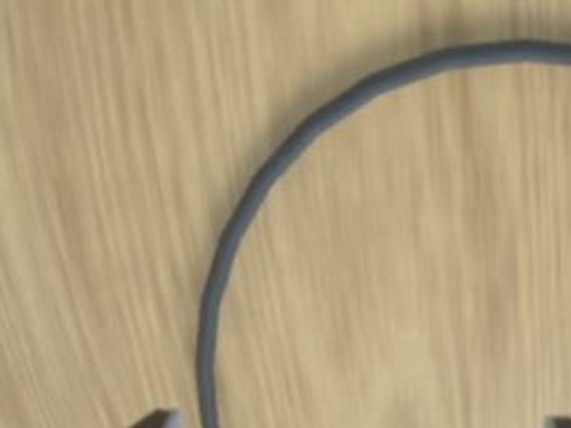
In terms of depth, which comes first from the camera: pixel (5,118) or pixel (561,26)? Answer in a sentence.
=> Comparing pixel (5,118) with pixel (561,26), the nearer to the camera is pixel (561,26).
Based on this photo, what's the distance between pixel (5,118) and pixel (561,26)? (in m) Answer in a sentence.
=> Measured in 3D, the distance from pixel (5,118) to pixel (561,26) is 0.173 m.
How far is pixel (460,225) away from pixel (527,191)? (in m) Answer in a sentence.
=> distance from pixel (460,225) to pixel (527,191) is roughly 0.022 m
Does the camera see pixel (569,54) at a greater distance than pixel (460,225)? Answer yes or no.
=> No
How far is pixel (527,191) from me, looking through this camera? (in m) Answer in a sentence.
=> The depth of pixel (527,191) is 0.188 m.
